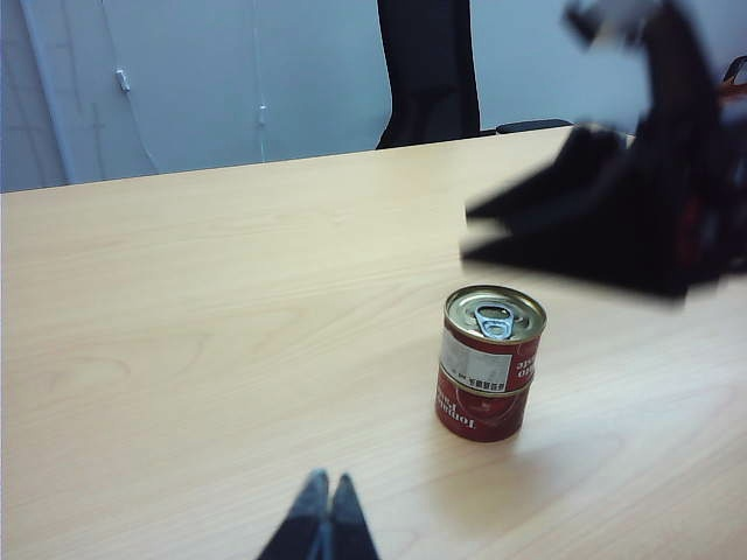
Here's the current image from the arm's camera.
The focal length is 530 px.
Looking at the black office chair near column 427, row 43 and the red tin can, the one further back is the black office chair.
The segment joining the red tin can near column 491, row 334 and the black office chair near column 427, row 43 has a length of 146.5 centimetres.
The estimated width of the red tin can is 4.9 centimetres.
